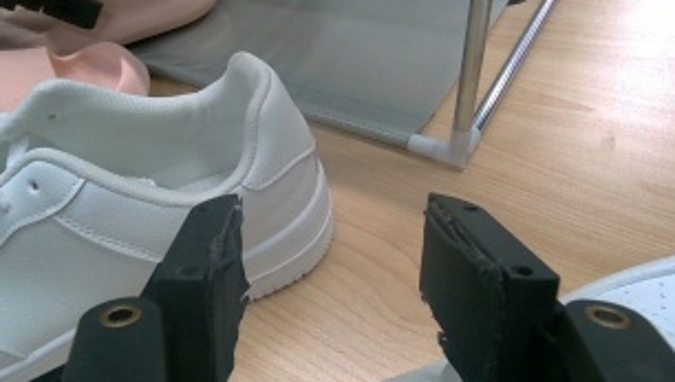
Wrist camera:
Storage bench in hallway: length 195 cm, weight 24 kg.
How much distance separates the camera from point (40, 261) (centimeters)? Format: JSON
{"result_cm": 17.3}

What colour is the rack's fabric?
Grey

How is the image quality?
The image is a bit soft and grainy, but evenly lit and easy to make out.

Ranking point (118, 213) and the rack leg near (475, 40) by distance from the camera, which comes out farther? Format: JSON
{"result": "rack leg near (475, 40)"}

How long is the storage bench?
The storage bench is 195 cm long.

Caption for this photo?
A gripper's black jaws hover over a wooden surface beside a white sneaker and a grey fabric rack.

